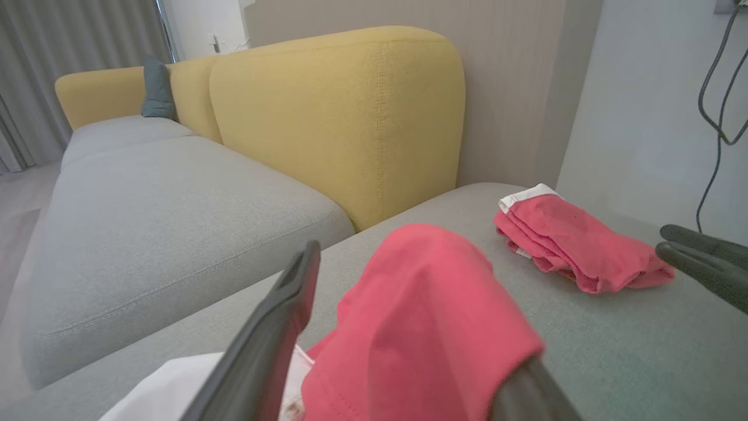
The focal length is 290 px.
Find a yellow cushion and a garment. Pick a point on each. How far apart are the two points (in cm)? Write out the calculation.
Yellow cushion: pixel (339, 106), depth ≈ 59.1 cm
Garment: pixel (557, 234), depth ≈ 32.1 cm
Difference across the image ≈ 38.0 cm
Depth difference = 59.1 - 32.1 = 27.0 cm
Straight-line distance = √(difference across the image² + depth difference²) = √(38.0² + 27.0²) = 46.6 cm
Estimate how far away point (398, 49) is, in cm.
52.6
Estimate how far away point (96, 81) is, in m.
1.836
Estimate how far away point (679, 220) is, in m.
0.647
